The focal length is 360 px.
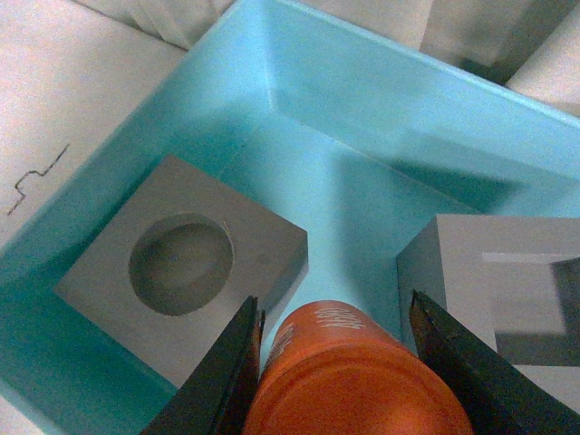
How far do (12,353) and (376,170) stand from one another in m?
0.248

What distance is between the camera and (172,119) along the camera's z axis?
0.216 meters

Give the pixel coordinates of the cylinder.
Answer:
(349, 390)

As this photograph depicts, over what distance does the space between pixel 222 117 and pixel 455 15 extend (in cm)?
15.5

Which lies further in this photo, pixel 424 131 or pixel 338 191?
pixel 338 191

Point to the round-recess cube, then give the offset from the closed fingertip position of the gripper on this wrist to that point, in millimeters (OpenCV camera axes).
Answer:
(181, 272), offset (-63, 3, 83)

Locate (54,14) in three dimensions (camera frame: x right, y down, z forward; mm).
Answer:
(-247, -217, 375)

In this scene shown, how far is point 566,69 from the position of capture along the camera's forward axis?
16.9 centimetres

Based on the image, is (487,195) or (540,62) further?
(487,195)

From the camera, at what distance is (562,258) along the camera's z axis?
0.560 feet

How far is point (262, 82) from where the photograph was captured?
274mm

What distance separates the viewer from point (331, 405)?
0.069 metres

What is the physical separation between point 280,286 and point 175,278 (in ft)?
0.175

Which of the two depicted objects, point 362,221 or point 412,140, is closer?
point 412,140

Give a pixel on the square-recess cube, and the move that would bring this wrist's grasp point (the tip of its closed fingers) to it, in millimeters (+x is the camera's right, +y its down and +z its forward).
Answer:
[507,299], offset (96, 14, 70)

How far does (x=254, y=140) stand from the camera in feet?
0.978

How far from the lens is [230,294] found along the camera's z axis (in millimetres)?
167

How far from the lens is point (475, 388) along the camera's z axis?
0.224 ft

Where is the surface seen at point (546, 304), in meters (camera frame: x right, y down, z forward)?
(0.121, 0.039, 0.169)

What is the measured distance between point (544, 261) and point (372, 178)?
0.435 feet
